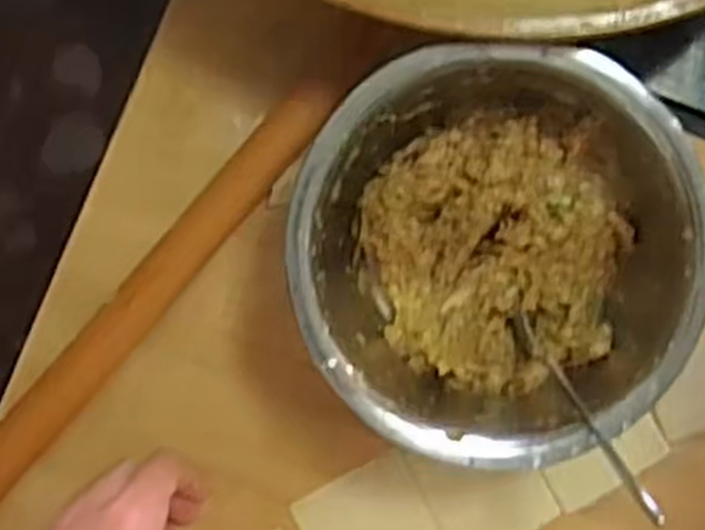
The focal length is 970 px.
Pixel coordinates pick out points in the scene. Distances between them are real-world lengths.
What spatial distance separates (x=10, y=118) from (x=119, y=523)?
235 mm

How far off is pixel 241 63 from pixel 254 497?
0.748 ft

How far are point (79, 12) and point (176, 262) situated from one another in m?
0.156

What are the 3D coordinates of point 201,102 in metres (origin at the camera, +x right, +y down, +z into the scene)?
(-0.078, -0.085, 0.512)

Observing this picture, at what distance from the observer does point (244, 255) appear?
0.523 m

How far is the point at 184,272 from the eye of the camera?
516 millimetres

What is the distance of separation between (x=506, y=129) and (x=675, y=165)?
0.298 feet

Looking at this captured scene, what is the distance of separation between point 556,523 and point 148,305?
0.250m

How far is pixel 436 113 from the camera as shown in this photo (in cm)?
50.0

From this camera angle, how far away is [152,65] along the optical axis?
517 millimetres

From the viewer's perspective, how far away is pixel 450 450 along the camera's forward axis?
1.449 ft

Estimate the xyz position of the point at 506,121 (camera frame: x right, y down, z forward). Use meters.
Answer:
(0.080, -0.075, 0.493)

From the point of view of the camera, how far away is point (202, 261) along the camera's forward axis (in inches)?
20.38

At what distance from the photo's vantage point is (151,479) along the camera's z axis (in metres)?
0.469

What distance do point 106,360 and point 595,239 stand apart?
258 millimetres

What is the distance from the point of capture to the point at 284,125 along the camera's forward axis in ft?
1.655

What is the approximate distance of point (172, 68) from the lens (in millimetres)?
515

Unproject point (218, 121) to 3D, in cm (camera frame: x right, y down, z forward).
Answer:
(-6.9, -7.6, 51.5)
